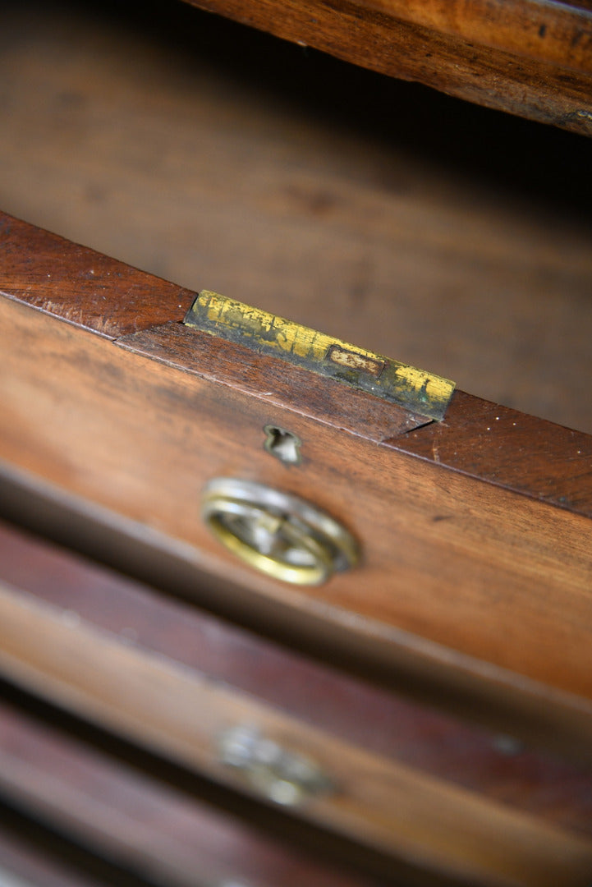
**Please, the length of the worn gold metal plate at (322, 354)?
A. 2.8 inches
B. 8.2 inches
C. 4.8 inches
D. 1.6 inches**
A.

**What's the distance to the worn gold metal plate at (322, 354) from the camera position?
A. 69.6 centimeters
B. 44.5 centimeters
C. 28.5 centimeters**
C.

